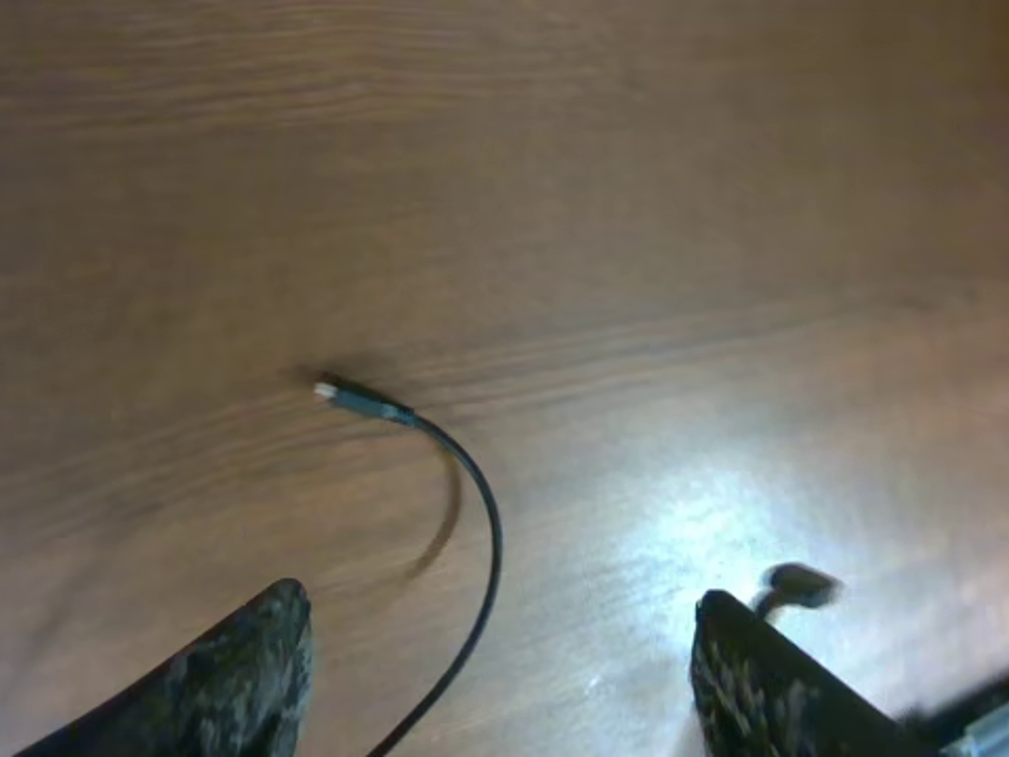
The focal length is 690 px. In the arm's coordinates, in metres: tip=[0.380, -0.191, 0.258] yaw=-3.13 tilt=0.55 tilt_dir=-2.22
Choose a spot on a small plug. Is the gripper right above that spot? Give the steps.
Small plug: at (333, 394)
Spot straight below the gripper: (325, 427)
Offset right in the picture ≈ 0.003 m
Offset up in the picture ≈ 0.017 m
Picture right, in the arm's axes = (cos(yaw), sin(yaw)) = (cos(-3.13), sin(-3.13)) = (-1.000, -0.012)
Picture up, in the arm's axes = (-sin(yaw), cos(yaw)) = (0.012, -1.000)
Move = offset right * picture right + offset up * picture up = 0.003 * (-1.000, -0.012) + 0.017 * (0.012, -1.000) = (-0.003, -0.017) m
New position = tip + move = (0.380, -0.191) + (-0.003, -0.017) = (0.377, -0.208) m
Distance to move = sqrt((-0.003)^2 + (-0.017)^2) = 0.017 m
Lined up (within 0.02 m)? 0.017 < 0.02, so yes
